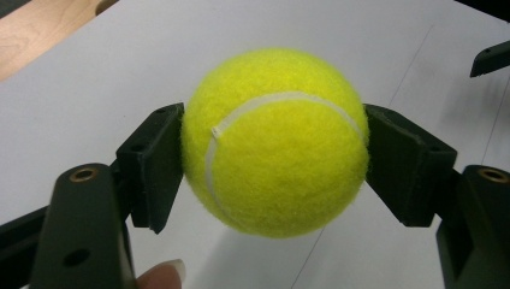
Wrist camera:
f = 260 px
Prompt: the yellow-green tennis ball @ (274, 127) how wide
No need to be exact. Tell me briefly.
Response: 7cm

